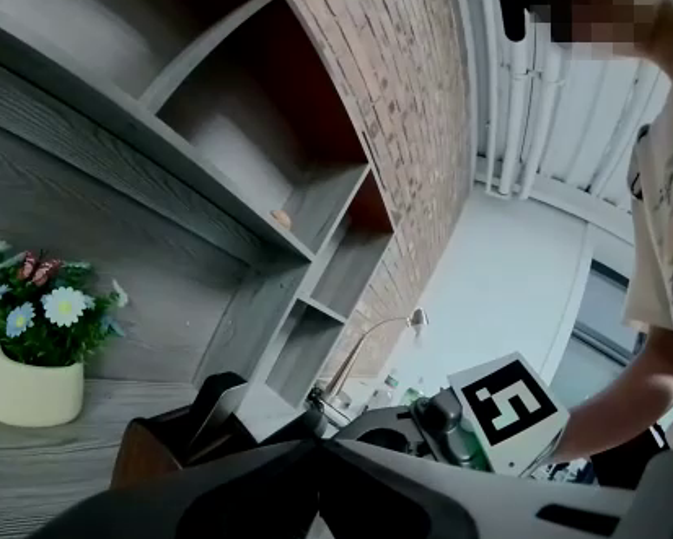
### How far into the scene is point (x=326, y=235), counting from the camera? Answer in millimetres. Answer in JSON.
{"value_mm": 425}

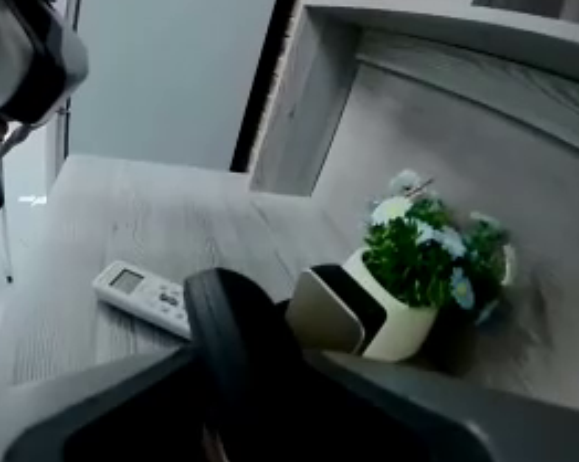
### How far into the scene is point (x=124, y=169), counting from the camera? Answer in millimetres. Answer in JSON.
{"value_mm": 527}

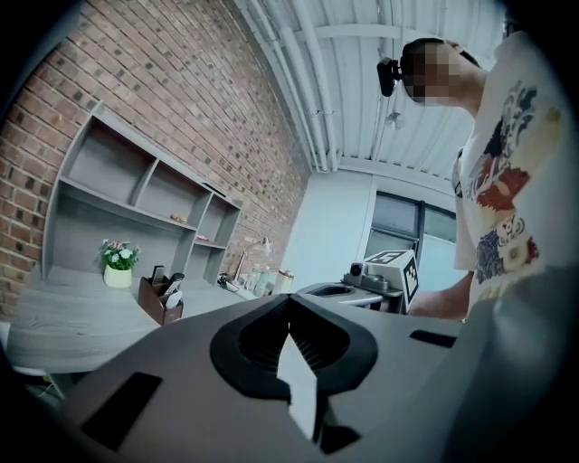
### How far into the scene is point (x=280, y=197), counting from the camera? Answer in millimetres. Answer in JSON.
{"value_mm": 1591}

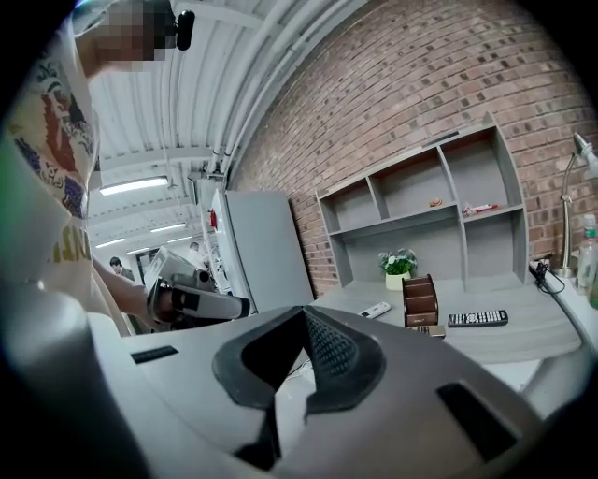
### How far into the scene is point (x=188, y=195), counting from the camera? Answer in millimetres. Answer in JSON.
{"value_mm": 3193}

